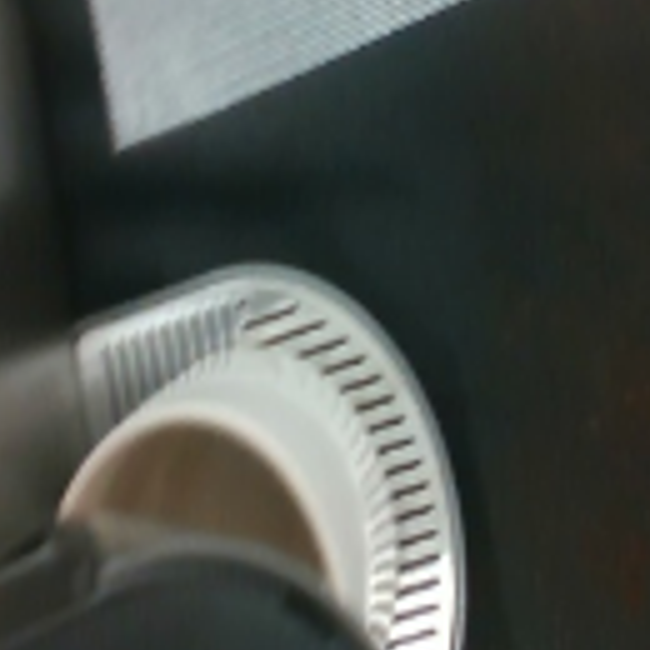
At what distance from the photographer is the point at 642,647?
1.473ft

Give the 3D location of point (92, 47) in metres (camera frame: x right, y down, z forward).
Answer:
(-0.088, -0.071, 0.470)

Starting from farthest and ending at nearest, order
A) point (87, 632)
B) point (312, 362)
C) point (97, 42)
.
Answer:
point (97, 42), point (312, 362), point (87, 632)

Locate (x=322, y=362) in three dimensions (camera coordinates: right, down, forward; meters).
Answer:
(-0.001, 0.009, 0.437)

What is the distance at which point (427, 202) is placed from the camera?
1.484 ft

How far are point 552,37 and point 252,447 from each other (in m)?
0.165

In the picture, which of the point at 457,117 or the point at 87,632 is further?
the point at 457,117

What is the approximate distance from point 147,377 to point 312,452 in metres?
0.091

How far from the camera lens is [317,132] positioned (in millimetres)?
458

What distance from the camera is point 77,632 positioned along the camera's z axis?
0.202 m

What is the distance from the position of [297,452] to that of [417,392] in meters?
0.077

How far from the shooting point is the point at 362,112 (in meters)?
0.454

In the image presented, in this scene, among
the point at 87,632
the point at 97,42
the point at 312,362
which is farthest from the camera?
the point at 97,42

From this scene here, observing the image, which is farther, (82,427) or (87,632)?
(82,427)

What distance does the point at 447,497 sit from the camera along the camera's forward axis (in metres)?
0.434

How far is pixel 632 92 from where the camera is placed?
17.25 inches

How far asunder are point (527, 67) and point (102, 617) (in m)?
0.281

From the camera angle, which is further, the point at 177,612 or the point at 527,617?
the point at 527,617

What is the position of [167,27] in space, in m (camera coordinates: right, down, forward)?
(-0.060, -0.075, 0.465)

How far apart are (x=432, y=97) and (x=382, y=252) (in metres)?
0.043

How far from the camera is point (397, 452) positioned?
0.434 meters

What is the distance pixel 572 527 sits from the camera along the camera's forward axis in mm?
451

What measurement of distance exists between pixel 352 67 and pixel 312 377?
0.081 m
